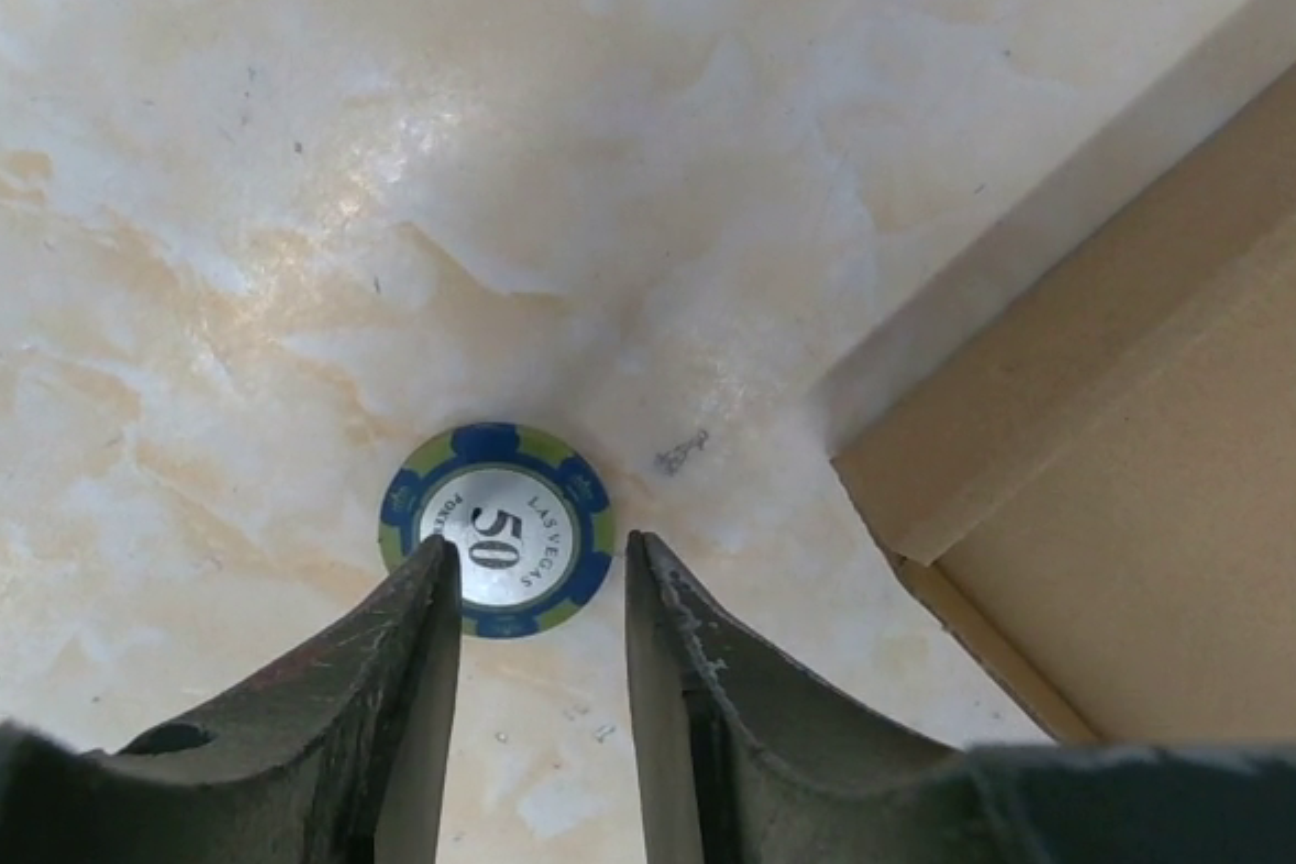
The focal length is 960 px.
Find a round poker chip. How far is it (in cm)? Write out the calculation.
Location: (493, 486)
Opposite edges: (414, 454), (588, 599)
Span in pixels = √((588 - 414)² + (599 - 454)²) = 226 px
Actual span ≈ 4.0 cm
Depth = focal length · actual span / span in pixels = 960 · 4.0 / 226 = 17.0 cm
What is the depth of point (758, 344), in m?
0.15
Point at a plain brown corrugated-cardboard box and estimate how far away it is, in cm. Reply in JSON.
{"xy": [1173, 491], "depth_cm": 16.2}
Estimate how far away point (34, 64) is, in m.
0.14
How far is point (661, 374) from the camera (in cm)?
15.4
